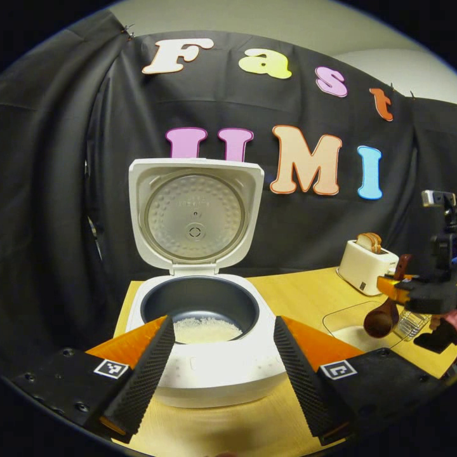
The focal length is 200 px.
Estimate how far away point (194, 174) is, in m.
0.304
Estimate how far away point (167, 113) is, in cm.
57.6
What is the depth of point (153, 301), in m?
0.321
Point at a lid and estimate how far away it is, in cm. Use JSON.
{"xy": [193, 194], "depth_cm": 32.7}
